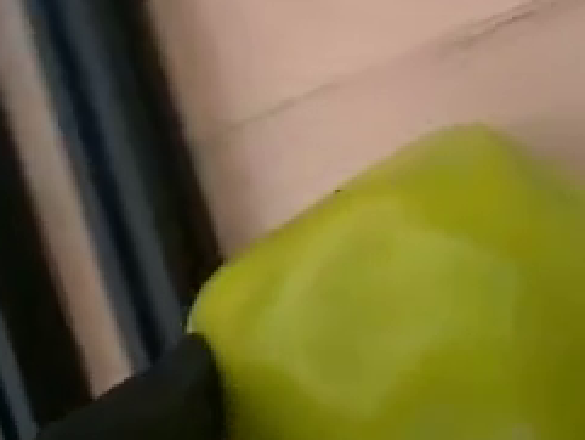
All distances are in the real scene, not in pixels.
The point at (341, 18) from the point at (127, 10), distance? 5.0 centimetres.
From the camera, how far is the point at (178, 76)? 18.1 centimetres.
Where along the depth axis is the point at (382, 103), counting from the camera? 15.7 centimetres.
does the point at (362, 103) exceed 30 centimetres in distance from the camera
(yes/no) No.
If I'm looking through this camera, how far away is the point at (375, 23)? 15.6 centimetres.
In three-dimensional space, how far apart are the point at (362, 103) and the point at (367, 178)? 5.6 centimetres.
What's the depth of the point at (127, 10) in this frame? 17.8 centimetres.
